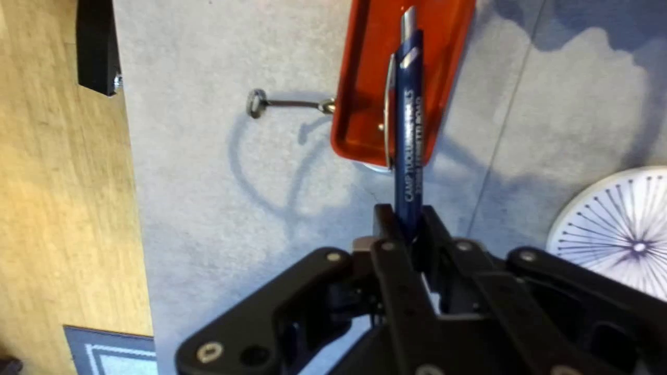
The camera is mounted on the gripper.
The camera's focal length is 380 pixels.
How do the red toy cart @ (x=365, y=154) and the spot at (x=6, y=99) compare, which is closer to the camera? the red toy cart @ (x=365, y=154)
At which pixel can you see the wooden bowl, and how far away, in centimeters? I can't spot any wooden bowl.
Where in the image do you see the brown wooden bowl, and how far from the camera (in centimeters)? The camera can't see the brown wooden bowl from here.
How far back from the lens is the dark blue pen @ (x=408, y=125) in centimeters? A rough figure will do. 14 cm
How far does the camera sit from the spot at (x=517, y=325) in centimeters? A rough figure will do. 8 cm
Order the spot at (x=381, y=160) and the spot at (x=39, y=195) by distance to the camera: which is closest? the spot at (x=381, y=160)
